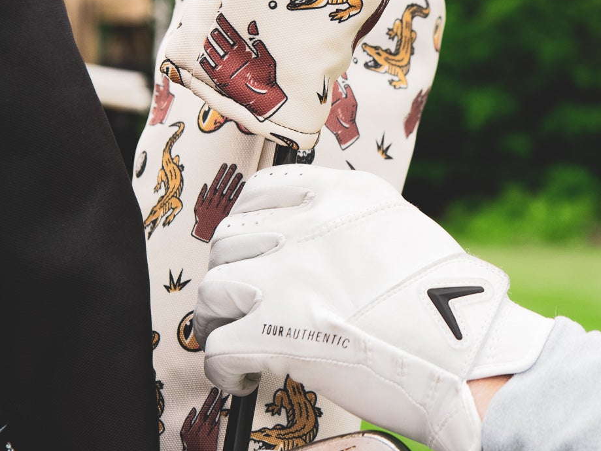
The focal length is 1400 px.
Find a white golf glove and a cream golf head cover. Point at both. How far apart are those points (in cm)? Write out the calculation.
White golf glove: pixel (361, 304), depth ≈ 57.2 cm
Cream golf head cover: pixel (215, 180), depth ≈ 67.5 cm
Difference across the image ≈ 7.5 cm
Depth difference = 67.5 - 57.2 = 10.3 cm
Straight-line distance = sqrt(difference across the image^2 + depth difference^2) = sqrt(7.5^2 + 10.3^2) = 12.7 cm
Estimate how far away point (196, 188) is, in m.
0.68
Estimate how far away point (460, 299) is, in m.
0.56
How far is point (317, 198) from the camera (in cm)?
59.4
